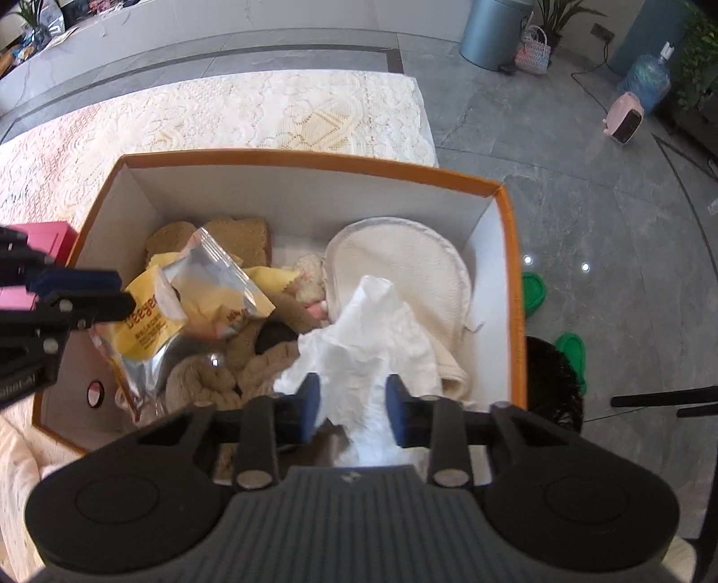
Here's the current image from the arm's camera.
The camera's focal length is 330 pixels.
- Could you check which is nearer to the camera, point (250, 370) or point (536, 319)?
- point (250, 370)
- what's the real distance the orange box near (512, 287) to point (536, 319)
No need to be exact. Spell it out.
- sixty-eight centimetres
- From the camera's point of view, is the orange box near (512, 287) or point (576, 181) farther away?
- point (576, 181)
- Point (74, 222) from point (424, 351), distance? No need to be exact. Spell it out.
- forty-two centimetres
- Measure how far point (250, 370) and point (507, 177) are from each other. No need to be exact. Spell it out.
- ninety-eight centimetres
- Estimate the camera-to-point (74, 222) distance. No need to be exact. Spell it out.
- thirty centimetres
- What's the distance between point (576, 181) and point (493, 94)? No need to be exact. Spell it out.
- forty-seven centimetres
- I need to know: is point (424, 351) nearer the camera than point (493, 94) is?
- yes
